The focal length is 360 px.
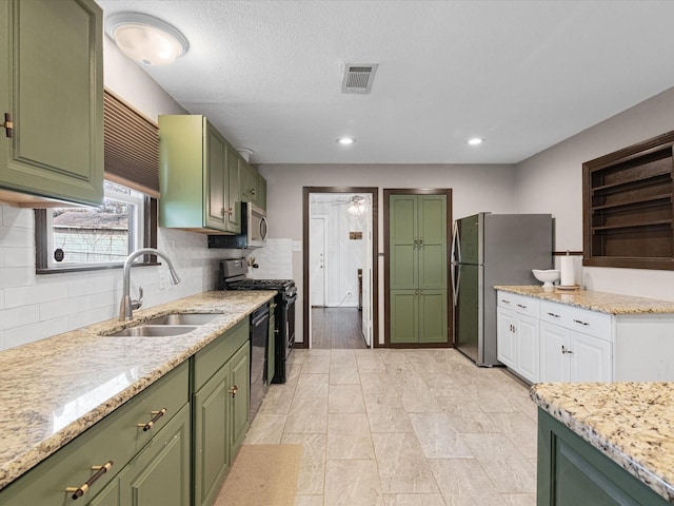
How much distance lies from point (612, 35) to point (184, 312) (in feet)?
9.47

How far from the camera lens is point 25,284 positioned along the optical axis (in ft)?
4.67

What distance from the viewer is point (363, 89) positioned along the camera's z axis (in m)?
2.50

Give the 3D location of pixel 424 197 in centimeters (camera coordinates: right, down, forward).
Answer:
(115, -73, 471)

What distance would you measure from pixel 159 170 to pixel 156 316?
980 mm

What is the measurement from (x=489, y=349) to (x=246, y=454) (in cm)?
275

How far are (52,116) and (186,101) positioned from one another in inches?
71.8

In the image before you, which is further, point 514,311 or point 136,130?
point 514,311

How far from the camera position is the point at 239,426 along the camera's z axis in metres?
2.12

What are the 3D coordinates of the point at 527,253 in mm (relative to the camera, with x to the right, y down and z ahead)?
(2035, 6, 3848)

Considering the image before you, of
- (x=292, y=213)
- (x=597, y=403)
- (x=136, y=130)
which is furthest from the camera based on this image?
(x=292, y=213)

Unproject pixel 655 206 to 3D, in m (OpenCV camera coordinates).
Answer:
(2.45, -0.36, 2.77)

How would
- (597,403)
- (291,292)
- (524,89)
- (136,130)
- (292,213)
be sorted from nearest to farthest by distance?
(597,403)
(136,130)
(524,89)
(291,292)
(292,213)

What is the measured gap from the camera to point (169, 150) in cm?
241

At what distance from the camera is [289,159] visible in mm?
4480

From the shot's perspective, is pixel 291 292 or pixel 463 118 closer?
pixel 463 118

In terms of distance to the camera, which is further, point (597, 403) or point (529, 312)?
point (529, 312)

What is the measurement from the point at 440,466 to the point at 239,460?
1.20 meters

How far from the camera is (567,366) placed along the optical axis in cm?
273

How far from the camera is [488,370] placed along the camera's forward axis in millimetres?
3801

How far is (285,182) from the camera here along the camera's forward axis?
4664 millimetres

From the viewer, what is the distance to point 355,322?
638 cm

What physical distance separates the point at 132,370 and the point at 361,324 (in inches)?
208
